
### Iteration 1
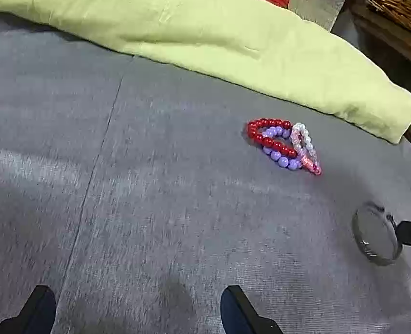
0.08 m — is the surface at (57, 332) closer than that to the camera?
no
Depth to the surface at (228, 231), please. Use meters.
0.187 m
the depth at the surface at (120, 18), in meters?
0.306 m
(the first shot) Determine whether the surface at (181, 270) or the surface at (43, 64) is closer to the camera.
the surface at (181, 270)
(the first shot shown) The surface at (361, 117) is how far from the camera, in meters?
0.435 m

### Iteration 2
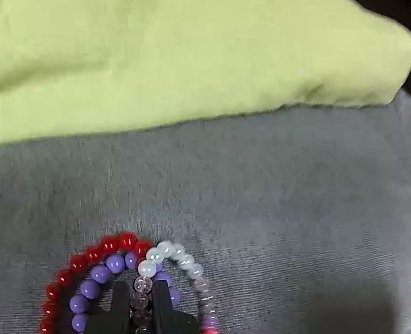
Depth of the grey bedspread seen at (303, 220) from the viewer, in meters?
0.182 m
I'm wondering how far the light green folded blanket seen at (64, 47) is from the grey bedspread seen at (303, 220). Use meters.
0.195 m
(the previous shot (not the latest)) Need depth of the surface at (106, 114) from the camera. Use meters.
0.233 m
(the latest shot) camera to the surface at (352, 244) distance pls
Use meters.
0.180 m
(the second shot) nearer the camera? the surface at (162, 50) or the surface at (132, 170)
the surface at (132, 170)
